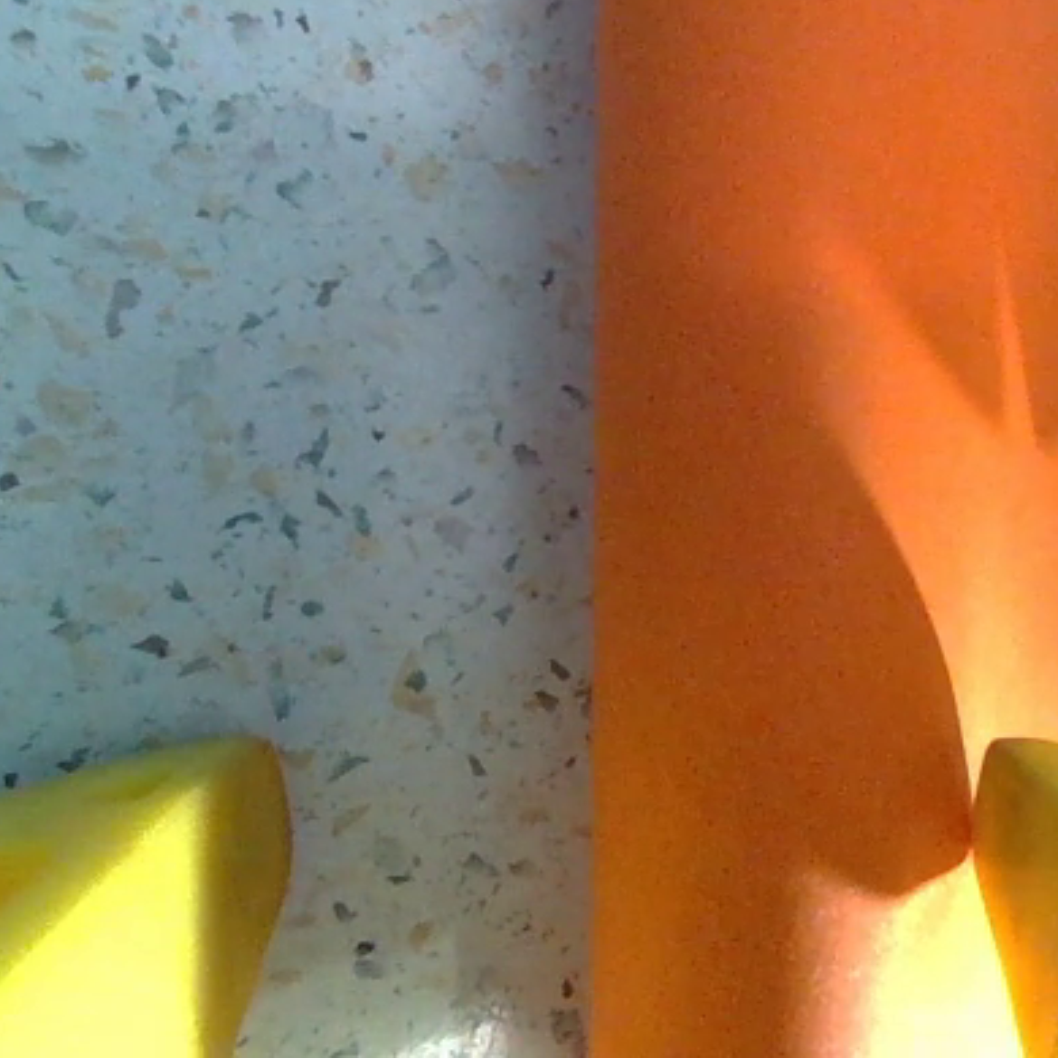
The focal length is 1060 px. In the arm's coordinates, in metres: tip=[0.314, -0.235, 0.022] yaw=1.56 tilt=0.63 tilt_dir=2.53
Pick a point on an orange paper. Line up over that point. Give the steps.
Orange paper: at (921, 25)
Where the gripper would land: (621, 791)
Error right in the image ≈ 0.028 m
Error up in the image ≈ 0.071 m
Image right, in the arm's axes = (cos(yaw), sin(yaw)) = (cos(1.56), sin(1.56)) = (0.011, 1.000)
Image up, in the arm's axes = (-sin(yaw), cos(yaw)) = (-1.000, 0.011)
Move = error right × image right + error up × image up = 0.028 × (0.011, 1.000) + 0.071 × (-1.000, 0.011) = (-0.071, 0.029) m
New position = tip + move = (0.314, -0.235) + (-0.071, 0.029) = (0.243, -0.206) m
Distance to move = √((-0.071)² + 0.029²) = 0.077 m
Lined up to begin with (within 0.02 m)? 0.077 ≥ 0.02, so no
